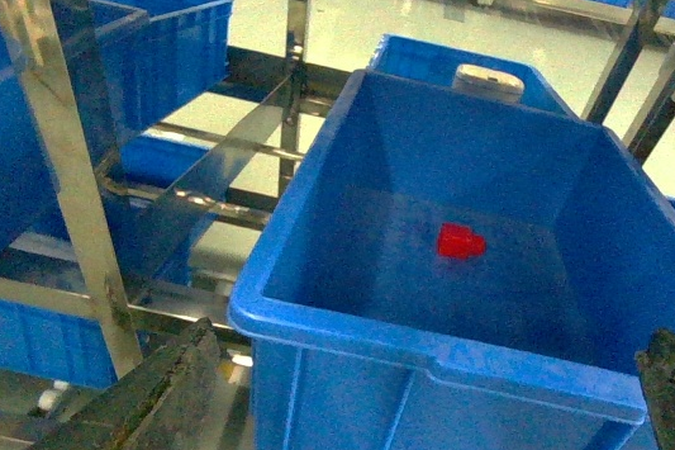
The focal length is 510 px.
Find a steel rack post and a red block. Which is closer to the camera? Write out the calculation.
Steel rack post: pixel (65, 137), depth ≈ 36.0 cm
Red block: pixel (459, 241), depth ≈ 64.0 cm
Compare the depths: 36.0 < 64.0
Closer to the camera: steel rack post
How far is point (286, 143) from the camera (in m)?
1.133
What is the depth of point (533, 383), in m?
0.264
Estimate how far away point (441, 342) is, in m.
0.274
